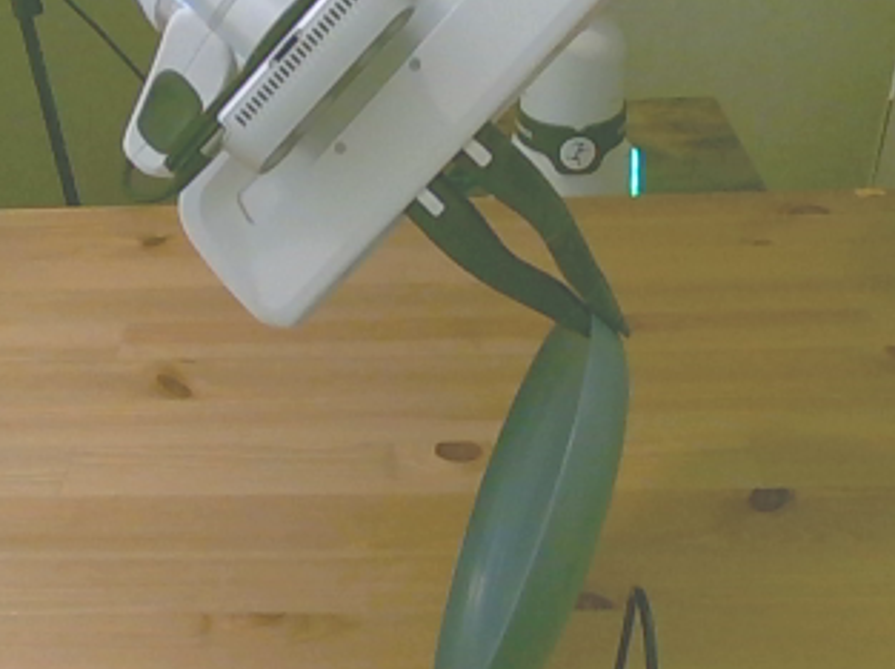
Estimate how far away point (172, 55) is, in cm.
44.0
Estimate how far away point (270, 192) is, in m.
0.459
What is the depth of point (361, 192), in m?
0.451
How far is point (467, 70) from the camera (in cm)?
43.4
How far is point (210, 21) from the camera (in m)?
0.429
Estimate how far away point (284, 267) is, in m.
0.462
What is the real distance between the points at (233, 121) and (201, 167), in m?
0.024
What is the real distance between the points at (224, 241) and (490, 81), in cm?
12.9
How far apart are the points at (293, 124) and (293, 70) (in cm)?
2.6
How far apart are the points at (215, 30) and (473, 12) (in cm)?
10.0
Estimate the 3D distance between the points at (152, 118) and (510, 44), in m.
0.146
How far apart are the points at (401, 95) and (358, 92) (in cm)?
1.8
